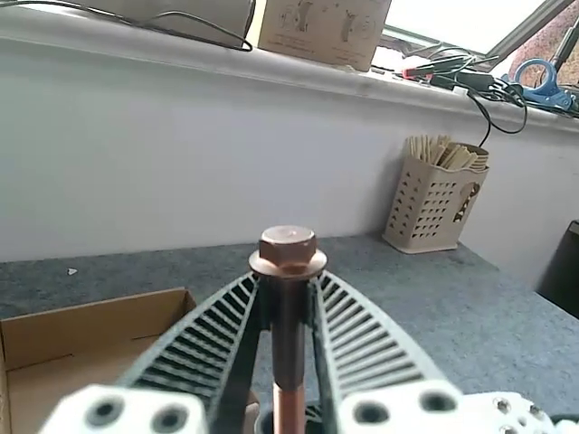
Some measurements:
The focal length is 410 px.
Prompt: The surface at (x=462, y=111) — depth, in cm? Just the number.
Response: 69.5

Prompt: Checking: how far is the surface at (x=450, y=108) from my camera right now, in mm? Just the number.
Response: 673

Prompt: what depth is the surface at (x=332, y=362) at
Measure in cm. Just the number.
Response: 8.9

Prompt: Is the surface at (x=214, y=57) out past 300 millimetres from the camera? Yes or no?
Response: yes

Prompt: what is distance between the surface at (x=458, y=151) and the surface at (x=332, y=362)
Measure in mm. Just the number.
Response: 681

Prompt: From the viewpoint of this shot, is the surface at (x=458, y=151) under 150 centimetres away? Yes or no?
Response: yes

